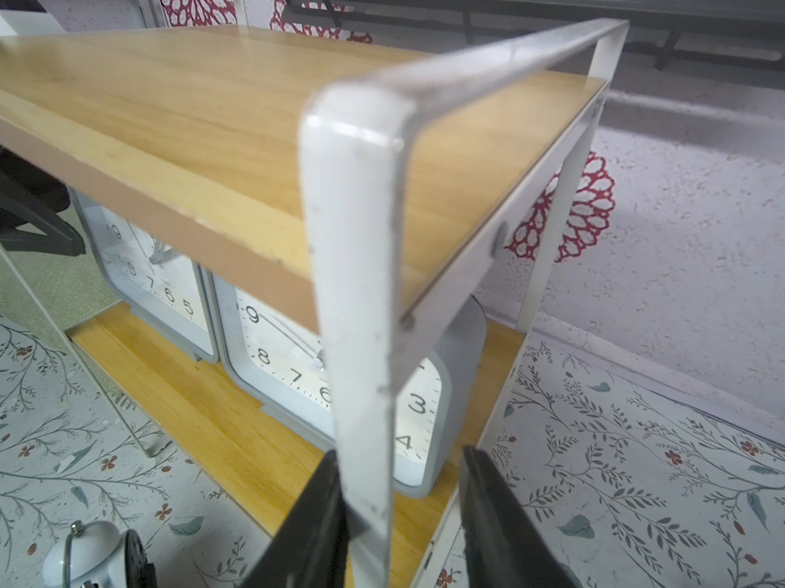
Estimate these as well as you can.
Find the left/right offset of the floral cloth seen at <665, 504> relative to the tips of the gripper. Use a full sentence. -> The horizontal offset in the image from the tool tip to the floral cloth seen at <665, 504> is 25.0 centimetres right.
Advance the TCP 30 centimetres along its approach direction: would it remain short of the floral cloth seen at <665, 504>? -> nope
